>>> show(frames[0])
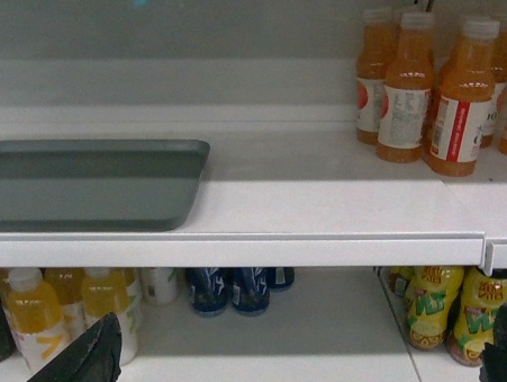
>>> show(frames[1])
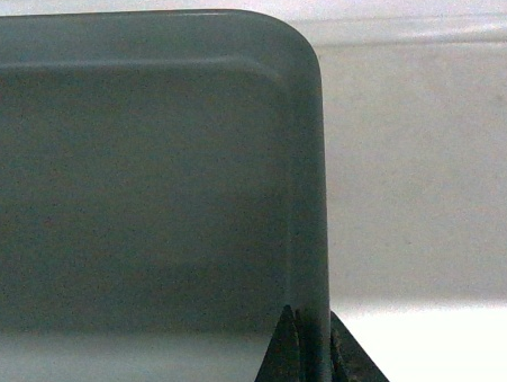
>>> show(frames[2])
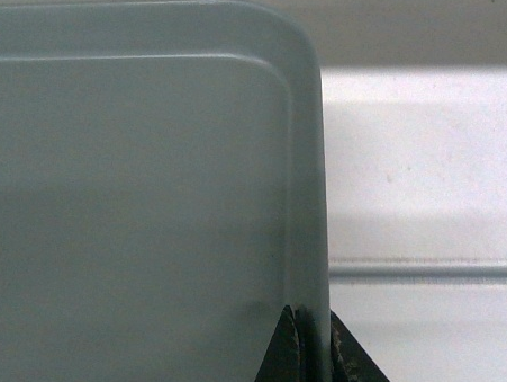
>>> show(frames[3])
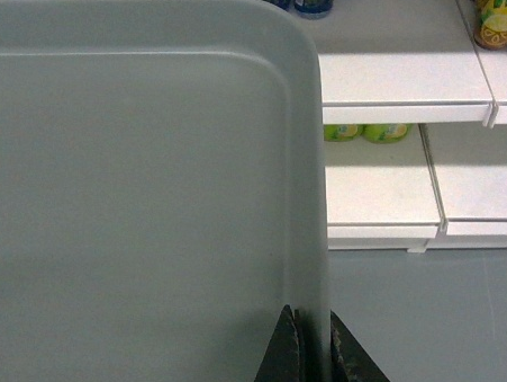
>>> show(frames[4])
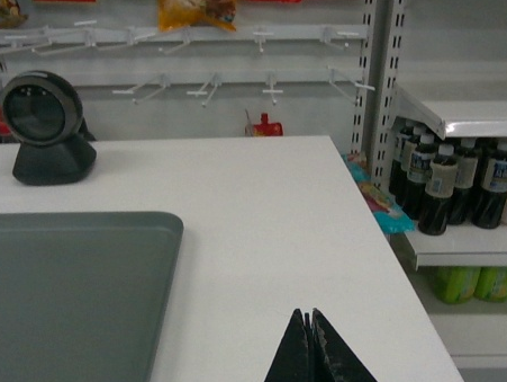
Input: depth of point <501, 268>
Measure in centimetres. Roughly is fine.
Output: 114
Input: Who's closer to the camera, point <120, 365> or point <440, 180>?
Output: point <120, 365>
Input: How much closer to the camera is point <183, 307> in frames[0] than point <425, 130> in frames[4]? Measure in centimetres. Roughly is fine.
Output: 27
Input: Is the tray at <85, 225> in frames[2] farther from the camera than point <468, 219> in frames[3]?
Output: no
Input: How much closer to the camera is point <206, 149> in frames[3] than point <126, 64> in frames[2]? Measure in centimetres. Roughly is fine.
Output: 2
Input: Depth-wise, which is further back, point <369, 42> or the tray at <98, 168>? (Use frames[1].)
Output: point <369, 42>
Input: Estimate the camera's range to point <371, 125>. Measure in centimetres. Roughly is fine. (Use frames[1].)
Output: 27
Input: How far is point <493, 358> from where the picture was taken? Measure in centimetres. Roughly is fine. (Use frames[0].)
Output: 9
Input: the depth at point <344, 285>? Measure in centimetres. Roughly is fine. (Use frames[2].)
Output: 19
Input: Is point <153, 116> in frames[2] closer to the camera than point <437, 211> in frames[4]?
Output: yes
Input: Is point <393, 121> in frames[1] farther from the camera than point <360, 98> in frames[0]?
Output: no
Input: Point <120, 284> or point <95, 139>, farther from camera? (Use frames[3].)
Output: point <95, 139>
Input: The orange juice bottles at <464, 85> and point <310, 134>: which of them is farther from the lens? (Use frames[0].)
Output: point <310, 134>
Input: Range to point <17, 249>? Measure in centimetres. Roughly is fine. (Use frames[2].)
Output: 12
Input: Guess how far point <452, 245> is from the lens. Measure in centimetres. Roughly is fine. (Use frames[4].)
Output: 99
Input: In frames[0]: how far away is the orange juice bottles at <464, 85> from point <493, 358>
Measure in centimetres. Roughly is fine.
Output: 55
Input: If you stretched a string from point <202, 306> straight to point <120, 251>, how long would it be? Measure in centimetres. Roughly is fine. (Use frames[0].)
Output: 34
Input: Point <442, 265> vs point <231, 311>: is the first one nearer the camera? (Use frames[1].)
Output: no
